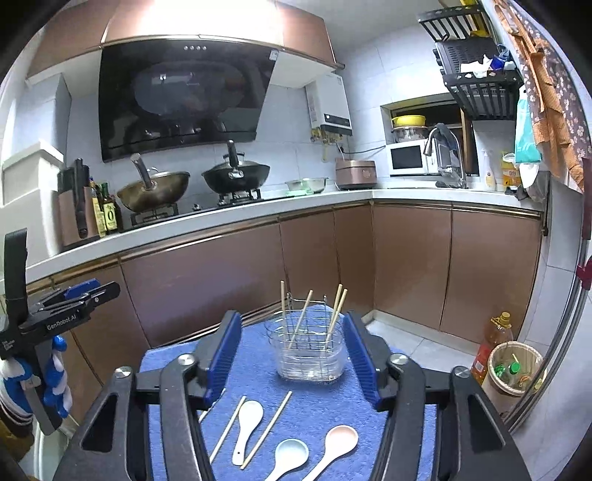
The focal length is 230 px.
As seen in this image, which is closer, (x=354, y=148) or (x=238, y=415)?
(x=238, y=415)

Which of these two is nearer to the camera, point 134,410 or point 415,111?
point 134,410

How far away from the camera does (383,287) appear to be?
125.2 centimetres

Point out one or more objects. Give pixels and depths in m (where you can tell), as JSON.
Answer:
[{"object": "white spoon", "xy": [248, 422], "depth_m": 0.320}, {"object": "blue towel", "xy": [318, 403], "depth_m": 0.361}, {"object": "pink spoon", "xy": [336, 440], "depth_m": 0.266}, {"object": "pale blue spoon", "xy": [291, 455]}, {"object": "oil bottle", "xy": [493, 344]}, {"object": "waste basket", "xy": [512, 374]}]

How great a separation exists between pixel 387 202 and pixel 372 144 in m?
0.806

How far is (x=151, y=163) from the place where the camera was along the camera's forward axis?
0.966 m

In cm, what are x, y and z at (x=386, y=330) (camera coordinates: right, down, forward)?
(56.6, 44.0, 124.1)

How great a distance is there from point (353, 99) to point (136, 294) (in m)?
2.012

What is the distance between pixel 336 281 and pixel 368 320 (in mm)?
467

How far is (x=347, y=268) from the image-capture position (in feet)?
3.650

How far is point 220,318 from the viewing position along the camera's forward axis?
0.747 m

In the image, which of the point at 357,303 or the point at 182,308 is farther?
the point at 357,303

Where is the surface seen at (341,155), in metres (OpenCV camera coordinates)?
(0.407, -0.852, 1.733)

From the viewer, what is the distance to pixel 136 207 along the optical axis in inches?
28.26

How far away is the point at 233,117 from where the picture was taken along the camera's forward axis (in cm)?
104.3

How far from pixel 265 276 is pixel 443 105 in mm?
1721

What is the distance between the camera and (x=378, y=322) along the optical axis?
1.338m

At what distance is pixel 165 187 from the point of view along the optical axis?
722 mm
